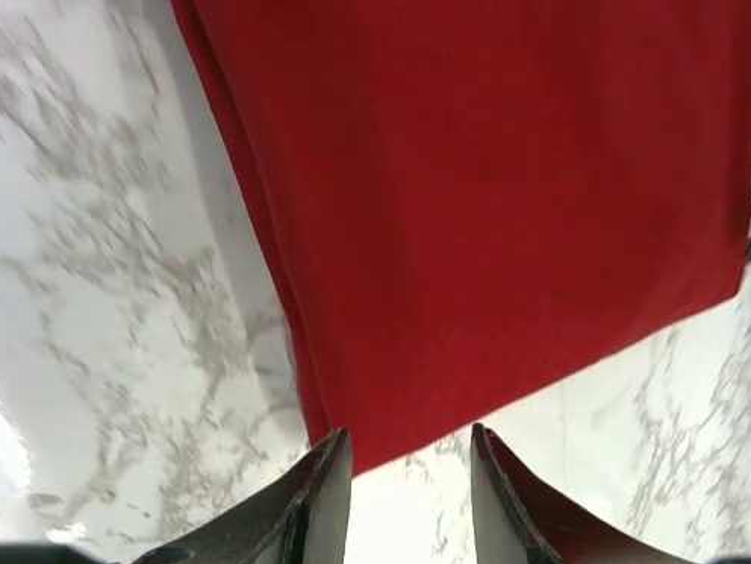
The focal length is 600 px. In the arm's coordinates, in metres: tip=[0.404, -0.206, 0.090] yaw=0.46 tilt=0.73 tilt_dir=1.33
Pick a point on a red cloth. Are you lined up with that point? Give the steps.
Red cloth: pixel (494, 190)
Going straight down, the gripper lands at: (319, 369)
Gap right in the picture ≈ 0.071 m
Gap up in the picture ≈ 0.055 m
Picture right, in the arm's axes = (cos(yaw), sin(yaw)) = (cos(0.46), sin(0.46)) = (0.896, 0.444)
Picture up, in the arm's axes = (-sin(yaw), cos(yaw)) = (-0.444, 0.896)
Move = gap right × picture right + gap up × picture up = 0.071 × (0.896, 0.444) + 0.055 × (-0.444, 0.896) = (0.039, 0.081) m
Target = tip + move = (0.404, -0.206) + (0.039, 0.081) = (0.443, -0.125) m
Distance to move = √(0.039² + 0.081²) = 0.090 m
Lined up (within 0.02 m)? 0.090 ≥ 0.02, so no
